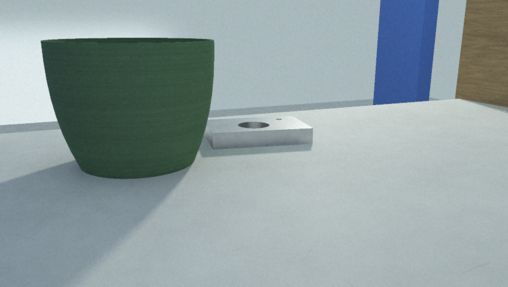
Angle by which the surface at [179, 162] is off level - 68°
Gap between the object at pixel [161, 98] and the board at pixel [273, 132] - 2 centimetres
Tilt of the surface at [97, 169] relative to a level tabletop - 68°
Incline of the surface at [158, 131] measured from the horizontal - 77°
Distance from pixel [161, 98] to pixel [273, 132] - 18 centimetres
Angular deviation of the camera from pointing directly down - 75°
